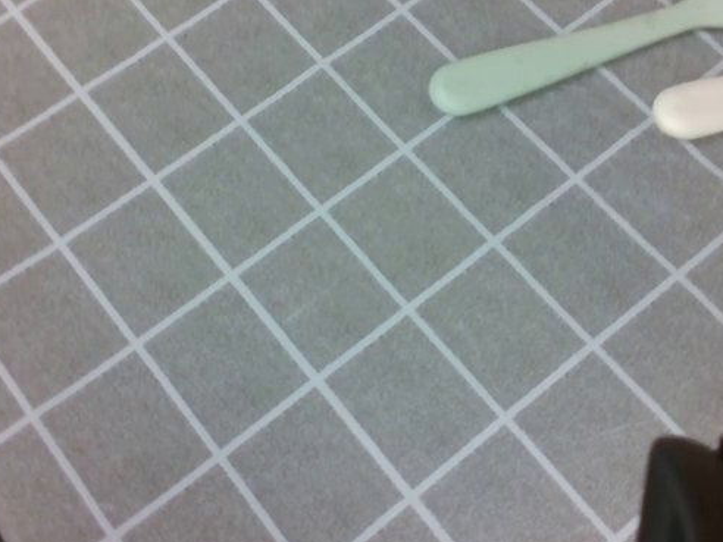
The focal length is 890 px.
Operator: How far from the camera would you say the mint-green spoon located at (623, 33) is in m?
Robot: Roughly 0.337 meters.
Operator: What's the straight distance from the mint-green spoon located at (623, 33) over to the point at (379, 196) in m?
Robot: Roughly 0.113 meters.
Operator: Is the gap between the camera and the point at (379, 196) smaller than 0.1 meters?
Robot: No.
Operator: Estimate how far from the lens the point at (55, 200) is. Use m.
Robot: That's 0.322 meters.
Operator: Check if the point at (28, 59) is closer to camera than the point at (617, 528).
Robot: No.
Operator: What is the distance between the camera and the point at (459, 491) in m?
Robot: I'd say 0.281 meters.
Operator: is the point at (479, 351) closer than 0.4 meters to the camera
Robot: Yes.
